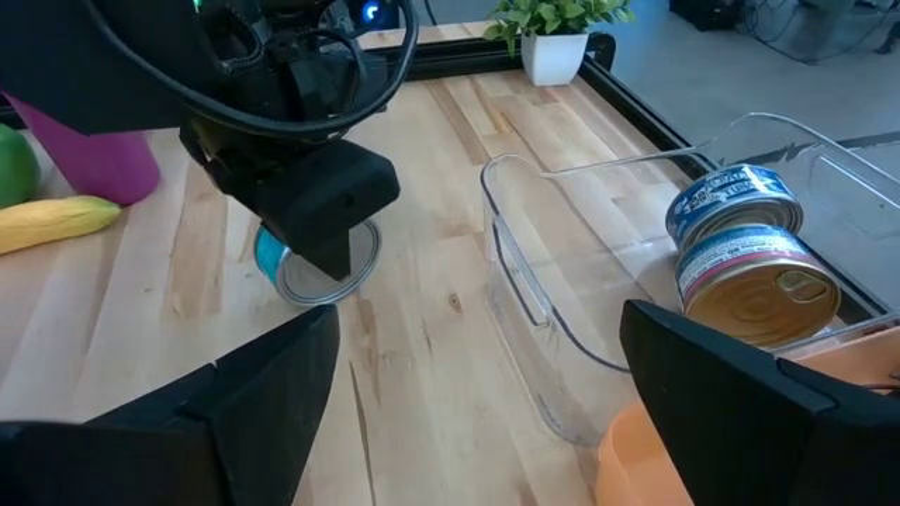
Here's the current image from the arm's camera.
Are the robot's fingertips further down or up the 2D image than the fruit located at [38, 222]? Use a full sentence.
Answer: In the 2D image, the robot's fingertips appear further down.
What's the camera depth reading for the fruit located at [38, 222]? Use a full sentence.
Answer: The fruit located at [38, 222] appears at a camera distance of 37.1 centimetres.
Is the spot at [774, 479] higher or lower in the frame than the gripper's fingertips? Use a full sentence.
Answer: The spot at [774, 479] is lower in the frame.
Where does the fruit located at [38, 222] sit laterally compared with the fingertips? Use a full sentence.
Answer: Lining my fingers up with the fruit located at [38, 222] takes a sideways move of 34.7 centimetres to the left.
